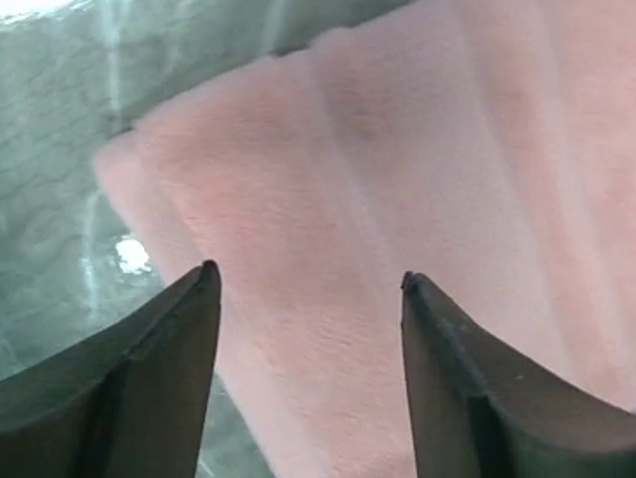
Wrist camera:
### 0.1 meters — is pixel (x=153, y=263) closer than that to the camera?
no

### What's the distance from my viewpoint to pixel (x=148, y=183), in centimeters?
21.8 centimeters

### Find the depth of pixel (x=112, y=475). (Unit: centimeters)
8.4 centimeters

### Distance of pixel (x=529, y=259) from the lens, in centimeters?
23.6 centimeters

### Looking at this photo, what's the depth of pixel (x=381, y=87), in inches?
8.3 inches

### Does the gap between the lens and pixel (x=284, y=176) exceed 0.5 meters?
no

